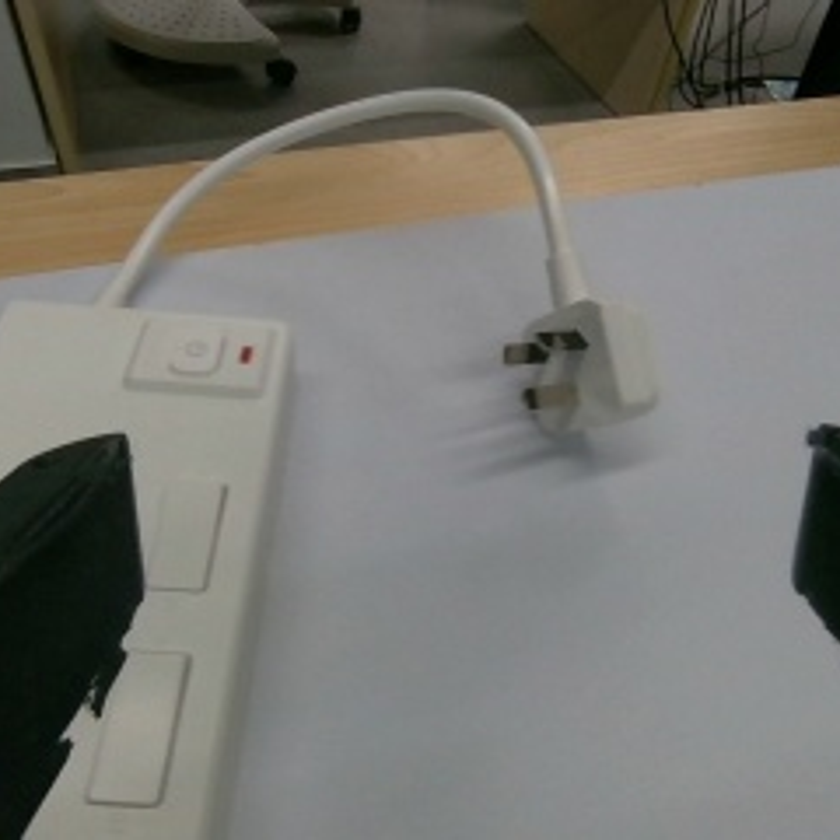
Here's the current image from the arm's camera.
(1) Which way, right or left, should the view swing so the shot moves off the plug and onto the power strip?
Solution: left
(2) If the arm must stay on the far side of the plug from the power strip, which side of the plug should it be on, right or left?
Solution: right
